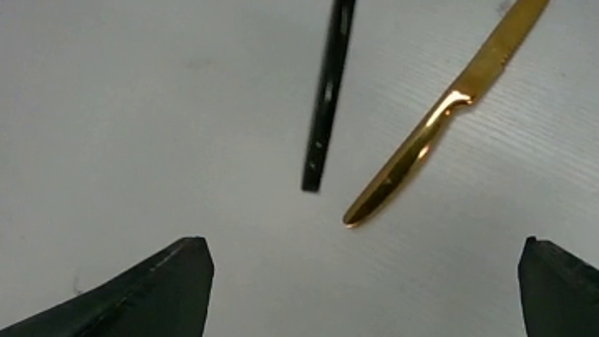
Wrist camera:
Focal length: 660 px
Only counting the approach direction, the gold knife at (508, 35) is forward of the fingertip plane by 23 centimetres.
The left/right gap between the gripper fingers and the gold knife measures 9 centimetres right.
